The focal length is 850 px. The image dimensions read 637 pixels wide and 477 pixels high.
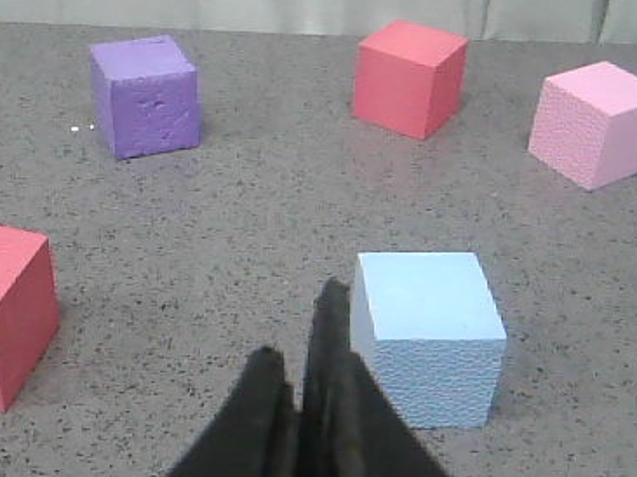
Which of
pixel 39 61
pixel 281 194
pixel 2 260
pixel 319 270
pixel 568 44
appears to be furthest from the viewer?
pixel 568 44

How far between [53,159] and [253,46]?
233mm

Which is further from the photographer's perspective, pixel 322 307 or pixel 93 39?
pixel 93 39

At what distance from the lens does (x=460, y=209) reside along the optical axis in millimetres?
558

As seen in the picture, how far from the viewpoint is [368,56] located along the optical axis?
0.61 meters

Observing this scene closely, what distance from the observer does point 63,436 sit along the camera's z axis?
0.39m

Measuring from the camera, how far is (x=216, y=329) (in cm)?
45.4

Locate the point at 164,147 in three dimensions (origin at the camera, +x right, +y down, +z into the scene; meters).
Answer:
(-0.107, -0.063, 0.588)

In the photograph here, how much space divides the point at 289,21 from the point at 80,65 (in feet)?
0.63

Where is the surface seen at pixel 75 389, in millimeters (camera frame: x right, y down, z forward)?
(-117, 73, 416)

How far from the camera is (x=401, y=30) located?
63.6 centimetres

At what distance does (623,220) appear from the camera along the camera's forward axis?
0.56 m

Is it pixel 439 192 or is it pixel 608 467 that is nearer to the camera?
pixel 608 467

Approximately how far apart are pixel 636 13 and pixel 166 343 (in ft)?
1.84

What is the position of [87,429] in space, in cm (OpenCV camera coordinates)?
(-10.6, 8.8, 39.7)

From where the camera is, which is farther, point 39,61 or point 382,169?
point 39,61

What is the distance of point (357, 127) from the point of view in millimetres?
637

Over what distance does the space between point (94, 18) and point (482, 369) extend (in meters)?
0.52

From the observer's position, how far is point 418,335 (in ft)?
1.23

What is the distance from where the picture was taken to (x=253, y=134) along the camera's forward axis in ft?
2.03

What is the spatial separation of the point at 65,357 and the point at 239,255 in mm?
120

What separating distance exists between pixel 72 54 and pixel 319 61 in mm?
205

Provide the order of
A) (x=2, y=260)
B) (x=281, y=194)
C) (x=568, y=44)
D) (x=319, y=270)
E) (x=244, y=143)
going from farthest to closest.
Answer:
1. (x=568, y=44)
2. (x=244, y=143)
3. (x=281, y=194)
4. (x=319, y=270)
5. (x=2, y=260)
